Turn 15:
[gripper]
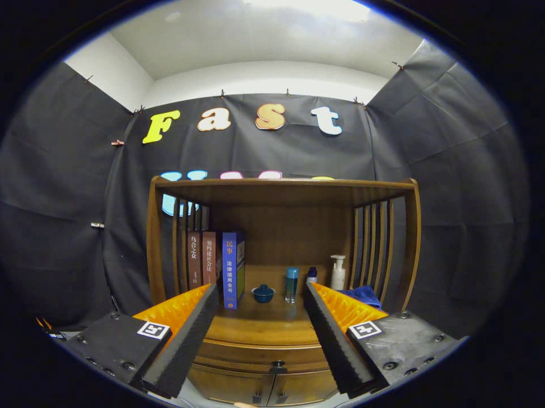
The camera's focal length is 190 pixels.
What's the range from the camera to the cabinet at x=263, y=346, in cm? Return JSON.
{"result_cm": 28.1}
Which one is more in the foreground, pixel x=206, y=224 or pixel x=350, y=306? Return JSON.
{"result": "pixel x=350, y=306"}
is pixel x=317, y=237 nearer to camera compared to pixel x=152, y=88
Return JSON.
{"result": true}
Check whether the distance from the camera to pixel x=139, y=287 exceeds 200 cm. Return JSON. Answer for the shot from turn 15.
{"result": false}
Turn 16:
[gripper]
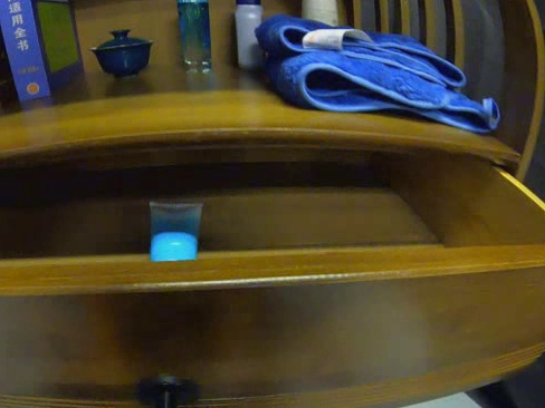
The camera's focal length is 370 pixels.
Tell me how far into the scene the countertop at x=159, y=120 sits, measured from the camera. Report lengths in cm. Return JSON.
{"result_cm": 22.3}
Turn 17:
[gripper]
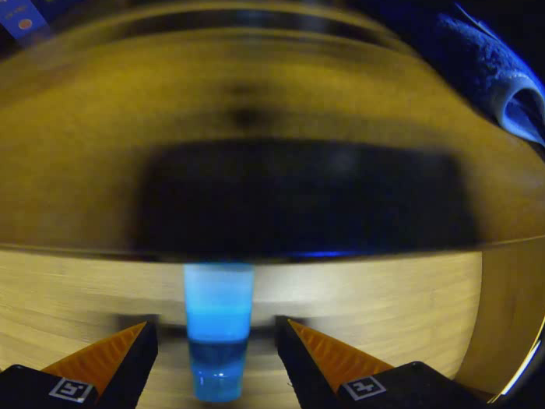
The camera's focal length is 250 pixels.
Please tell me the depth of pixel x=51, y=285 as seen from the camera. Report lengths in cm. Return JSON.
{"result_cm": 12.9}
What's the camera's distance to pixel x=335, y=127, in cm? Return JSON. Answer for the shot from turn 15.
{"result_cm": 119.6}
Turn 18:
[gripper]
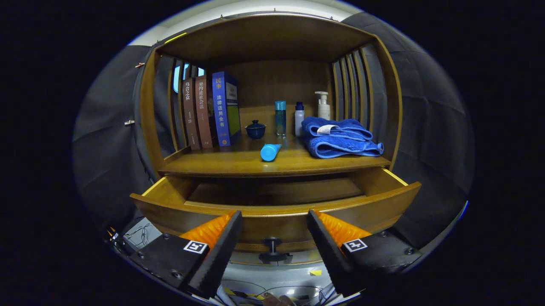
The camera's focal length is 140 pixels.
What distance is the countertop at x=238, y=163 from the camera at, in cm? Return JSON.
{"result_cm": 28.2}
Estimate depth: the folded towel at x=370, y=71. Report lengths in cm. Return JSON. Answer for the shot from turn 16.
{"result_cm": 24.9}
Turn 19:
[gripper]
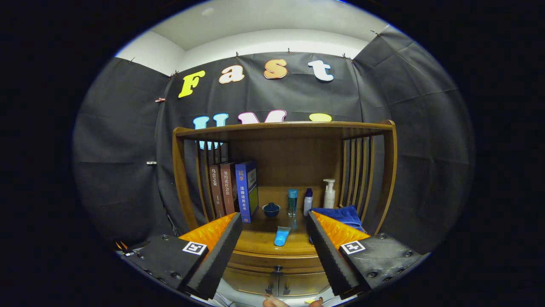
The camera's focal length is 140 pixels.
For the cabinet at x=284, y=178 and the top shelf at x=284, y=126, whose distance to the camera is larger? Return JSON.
{"result": "cabinet"}
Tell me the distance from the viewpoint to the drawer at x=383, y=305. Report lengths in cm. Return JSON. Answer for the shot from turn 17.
{"result_cm": 15.7}
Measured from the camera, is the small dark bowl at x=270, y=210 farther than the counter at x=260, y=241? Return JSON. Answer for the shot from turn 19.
{"result": true}
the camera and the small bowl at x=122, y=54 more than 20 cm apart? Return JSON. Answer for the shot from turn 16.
{"result": true}
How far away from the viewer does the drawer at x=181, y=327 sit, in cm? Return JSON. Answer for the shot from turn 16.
{"result_cm": 11.0}
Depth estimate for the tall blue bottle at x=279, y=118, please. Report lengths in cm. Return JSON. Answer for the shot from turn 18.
{"result_cm": 47.4}
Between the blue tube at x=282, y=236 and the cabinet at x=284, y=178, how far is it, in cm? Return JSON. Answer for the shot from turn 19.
{"result_cm": 33.2}
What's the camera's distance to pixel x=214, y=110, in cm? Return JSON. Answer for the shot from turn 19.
{"result_cm": 104.5}
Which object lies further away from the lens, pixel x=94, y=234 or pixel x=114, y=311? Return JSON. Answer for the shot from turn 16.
{"result": "pixel x=94, y=234"}
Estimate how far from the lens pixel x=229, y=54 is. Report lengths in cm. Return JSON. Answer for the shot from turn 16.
{"result_cm": 52.0}
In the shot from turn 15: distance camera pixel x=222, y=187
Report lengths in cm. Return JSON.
{"result_cm": 36.1}
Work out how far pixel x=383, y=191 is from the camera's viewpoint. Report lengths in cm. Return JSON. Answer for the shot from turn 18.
{"result_cm": 23.4}
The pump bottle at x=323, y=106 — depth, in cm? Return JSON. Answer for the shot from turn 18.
{"result_cm": 43.9}
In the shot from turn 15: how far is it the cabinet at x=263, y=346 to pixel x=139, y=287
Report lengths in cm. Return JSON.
{"result_cm": 115.8}
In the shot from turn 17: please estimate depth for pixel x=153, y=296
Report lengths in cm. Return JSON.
{"result_cm": 13.7}
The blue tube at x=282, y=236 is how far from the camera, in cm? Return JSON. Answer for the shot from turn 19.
{"result_cm": 39.4}
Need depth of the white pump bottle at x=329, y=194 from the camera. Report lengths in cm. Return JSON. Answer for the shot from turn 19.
{"result_cm": 54.3}
